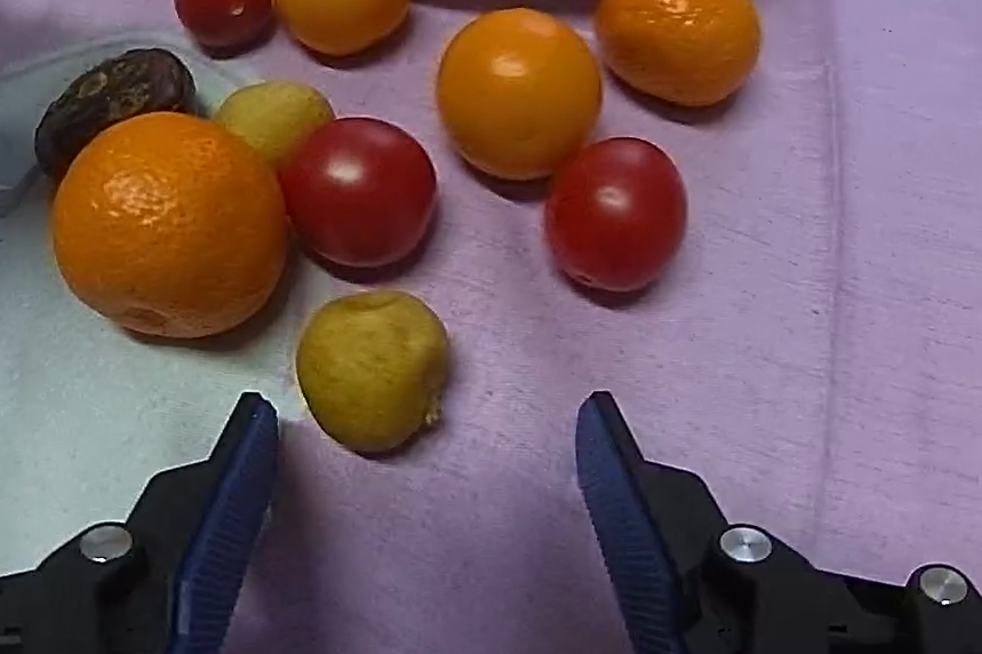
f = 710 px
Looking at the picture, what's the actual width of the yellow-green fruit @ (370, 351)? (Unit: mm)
25 millimetres.
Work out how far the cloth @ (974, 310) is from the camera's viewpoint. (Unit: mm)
134 millimetres.
